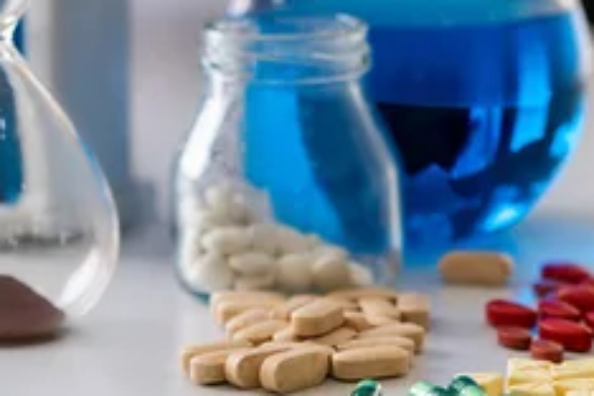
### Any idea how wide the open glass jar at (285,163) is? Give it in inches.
2.2 inches

